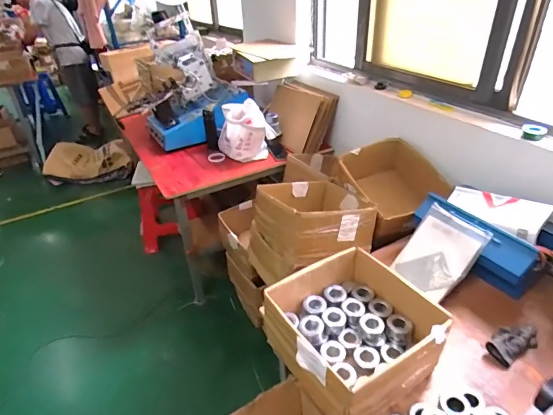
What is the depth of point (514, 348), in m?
0.951
